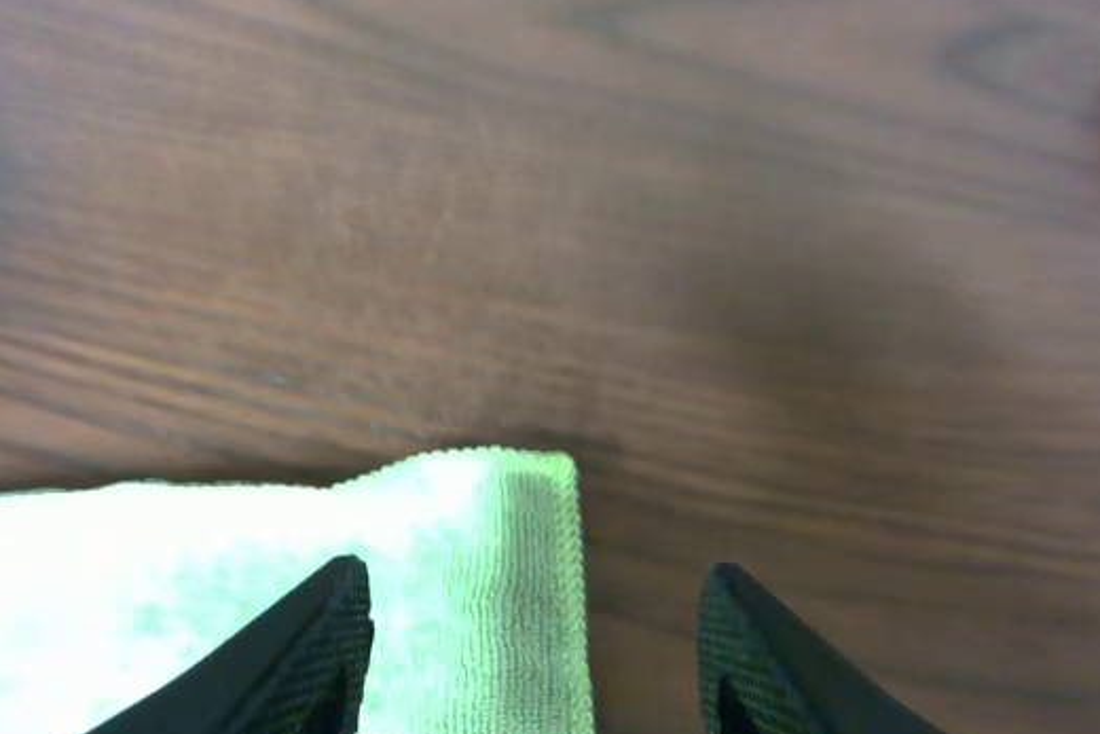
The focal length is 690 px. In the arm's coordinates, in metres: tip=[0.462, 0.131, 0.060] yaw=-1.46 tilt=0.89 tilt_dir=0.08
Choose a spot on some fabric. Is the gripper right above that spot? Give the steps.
Fabric: at (53, 597)
Going straight down, the gripper lands at: (521, 650)
Gap right in the image ≈ -0.103 m
Gap up in the image ≈ 0.008 m
Image right, in the arm's axes = (cos(yaw), sin(yaw)) = (cos(-1.46), sin(-1.46)) = (0.111, -0.994)
Image up, in the arm's axes = (-sin(yaw), cos(yaw)) = (0.994, 0.111)
Move = gap right × image right + gap up × image up = -0.103 × (0.111, -0.994) + 0.008 × (0.994, 0.111) = (-0.003, 0.103) m
New position = tip + move = (0.462, 0.131) + (-0.003, 0.103) = (0.459, 0.234) m
Distance to move = √((-0.003)² + 0.103²) = 0.103 m
Lined up (within 0.02 m)? 0.103 ≥ 0.02, so no
